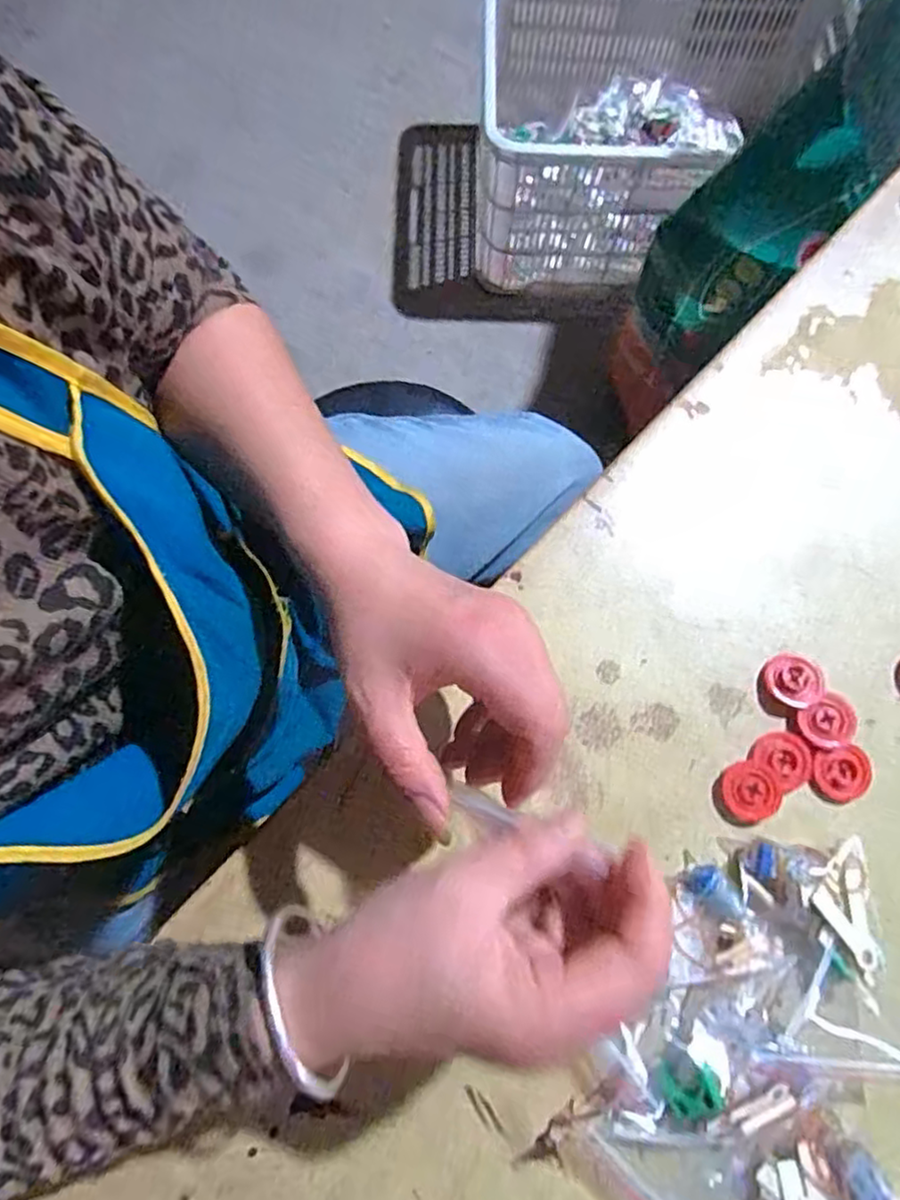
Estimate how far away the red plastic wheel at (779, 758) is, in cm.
39.1
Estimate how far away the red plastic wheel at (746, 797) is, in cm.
38.5
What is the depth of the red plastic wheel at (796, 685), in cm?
40.2
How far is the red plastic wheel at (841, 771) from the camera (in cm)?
38.9
